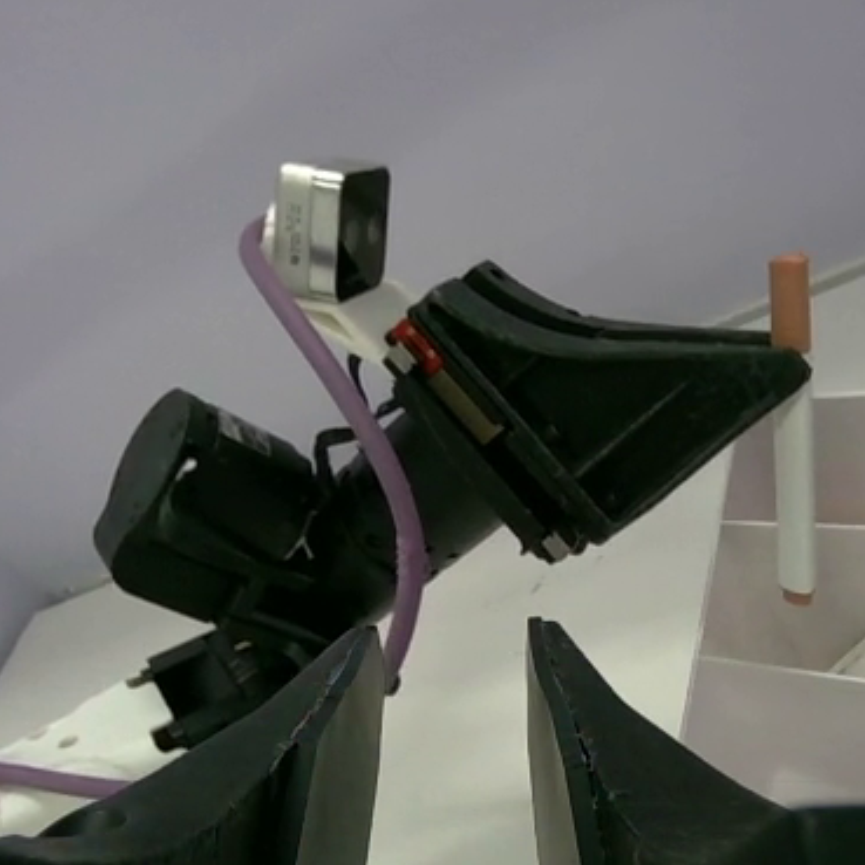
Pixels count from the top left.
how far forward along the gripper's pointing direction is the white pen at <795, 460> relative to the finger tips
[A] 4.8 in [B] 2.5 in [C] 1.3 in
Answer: A
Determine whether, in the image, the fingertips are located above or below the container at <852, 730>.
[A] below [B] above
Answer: B
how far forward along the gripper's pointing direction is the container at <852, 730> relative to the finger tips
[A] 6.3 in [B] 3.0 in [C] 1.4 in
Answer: B
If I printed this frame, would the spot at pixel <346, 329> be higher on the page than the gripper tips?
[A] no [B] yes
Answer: B
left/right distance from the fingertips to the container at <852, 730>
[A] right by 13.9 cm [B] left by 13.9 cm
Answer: A
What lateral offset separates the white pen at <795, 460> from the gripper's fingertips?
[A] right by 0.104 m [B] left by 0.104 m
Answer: A
